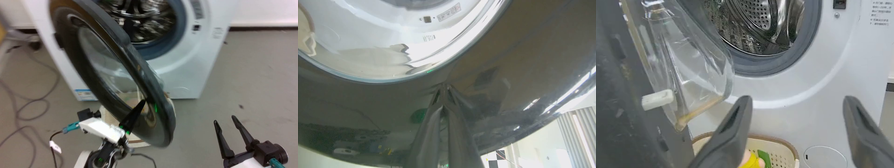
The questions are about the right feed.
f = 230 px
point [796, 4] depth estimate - 76.5 centimetres
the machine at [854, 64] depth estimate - 39.5 centimetres
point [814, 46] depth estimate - 43.7 centimetres
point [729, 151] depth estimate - 8.5 centimetres
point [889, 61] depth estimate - 36.1 centimetres
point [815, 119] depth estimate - 50.1 centimetres
